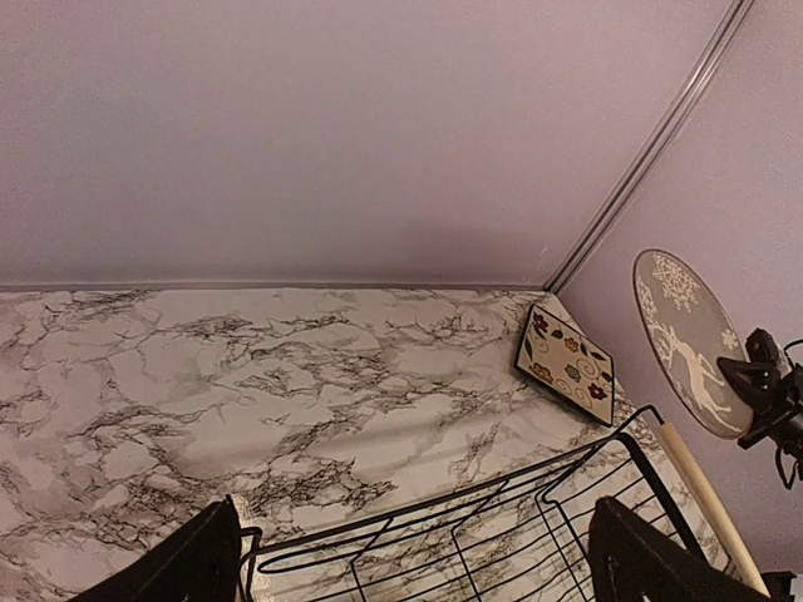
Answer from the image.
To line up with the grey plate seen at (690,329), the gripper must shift right.
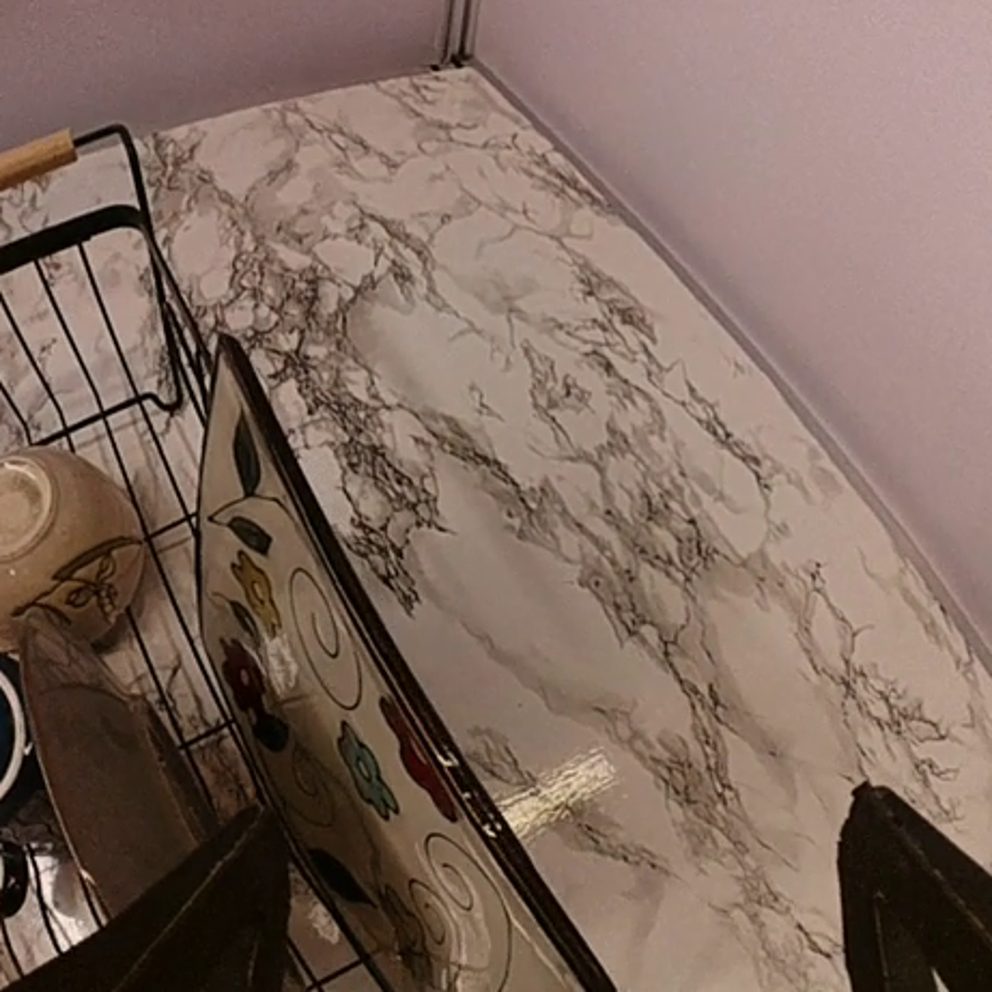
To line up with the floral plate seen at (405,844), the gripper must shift left.
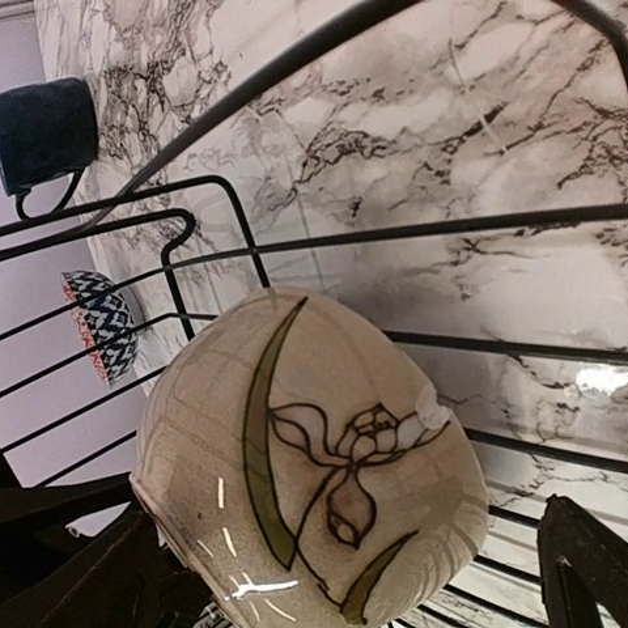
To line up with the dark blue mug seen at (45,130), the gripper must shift left.
